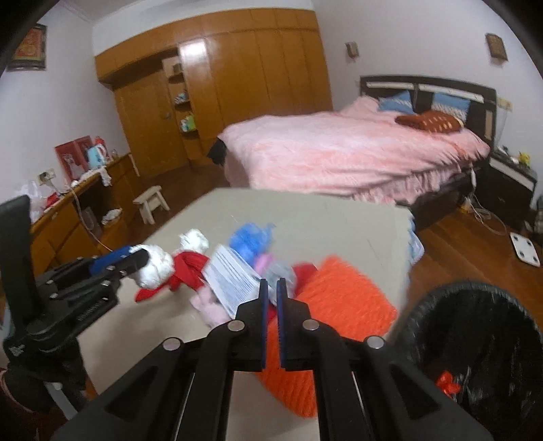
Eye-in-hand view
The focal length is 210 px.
What's the distance to pixel (365, 214) from the camera position? [m]
0.407 m
What distance separates the white tissue wad seen at (153, 268) from the camera? [m]
0.179 m
Measure how far the white tissue wad seen at (153, 268) and pixel (298, 318) are from each other. [m]
0.156 m
